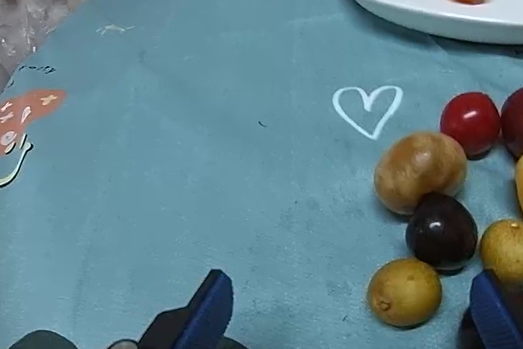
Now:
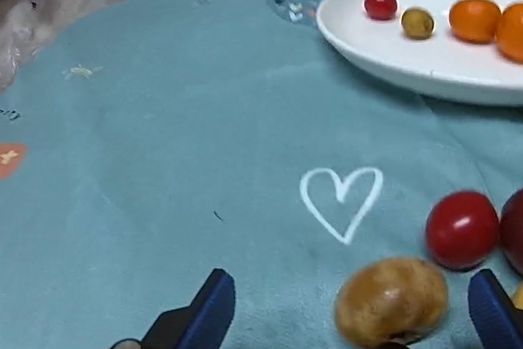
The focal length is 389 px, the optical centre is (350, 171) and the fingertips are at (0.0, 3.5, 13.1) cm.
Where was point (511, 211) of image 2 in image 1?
[510, 107]
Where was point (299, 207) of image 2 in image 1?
[333, 114]
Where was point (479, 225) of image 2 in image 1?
[484, 116]
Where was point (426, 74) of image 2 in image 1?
[435, 13]
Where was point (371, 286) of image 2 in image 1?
[411, 150]
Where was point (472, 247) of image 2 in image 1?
[478, 135]
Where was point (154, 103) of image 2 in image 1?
[194, 47]
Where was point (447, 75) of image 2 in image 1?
[453, 15]
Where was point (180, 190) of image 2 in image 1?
[225, 109]
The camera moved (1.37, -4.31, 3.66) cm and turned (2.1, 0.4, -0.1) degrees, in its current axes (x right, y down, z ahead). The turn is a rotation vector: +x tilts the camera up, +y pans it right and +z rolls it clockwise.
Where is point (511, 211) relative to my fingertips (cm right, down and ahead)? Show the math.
In image 1: (510, 107)
Lens distortion: too large to triangulate
Depth ≈ 14.9 cm
Right of the camera ≈ 6.6 cm
Down from the camera ≈ 1.6 cm
From the fingertips = (right, down, depth) − fingertips = (6.6, 1.6, 14.9) − (0.0, 3.5, 13.1) = (6.6, -1.9, 1.8) cm
Between the fingers? no
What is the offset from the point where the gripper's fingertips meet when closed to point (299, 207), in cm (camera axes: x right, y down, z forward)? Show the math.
In image 1: (333, 114)
Lens distortion: small
Corrected for the turn = (333, 114) rotated by (-2.1, -0.4, 0.1) degrees = (330, 128)
Parallax in y = 128 − 207 = -79 px
Pixels from centre = 128 − 171 = -43 px
Depth = (focal length × move down − pixels from centre × move ahead) / parallax = (389 × (-4.31) − (-43) × 3.66) / (-79) = (-1676.59 − (-157.38)) / (-79) = -1519.21 / (-79) = 19.2 cm
Right of the camera = (x − centre x) × depth / focal length = (299 − 350) × 19.2 / 389 = -2.5 cm
Down from the camera = (y − centre y) × depth / focal length = (207 − 171) × 19.2 / 389 = 1.8 cm
From the fingertips = (right, down, depth) − fingertips = (-2.5, 1.8, 19.2) − (0.0, 3.5, 13.1) = (-2.5, -1.7, 6.1) cm
Between the fingers? no
